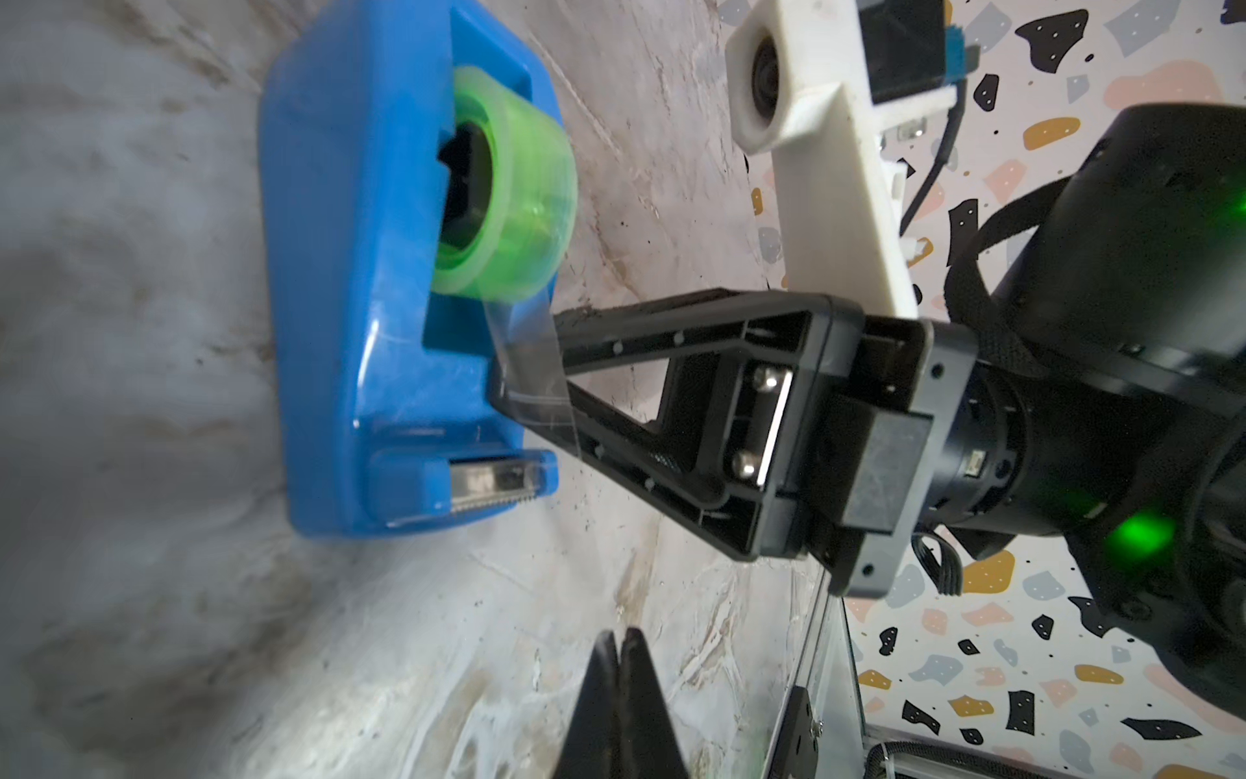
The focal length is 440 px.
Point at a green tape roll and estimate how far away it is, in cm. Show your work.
Location: (500, 261)
Endpoints: (466, 182), (576, 193)
Span in pixels = √((576 − 466)² + (193 − 182)²) = 111 px
Actual span ≈ 2.2 cm
Distance = focal length × actual span ÷ span in pixels = 440 × 2.2 ÷ 111 = 8.7 cm
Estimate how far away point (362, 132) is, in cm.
7.8
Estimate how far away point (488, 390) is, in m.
0.107
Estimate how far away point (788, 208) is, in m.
0.139
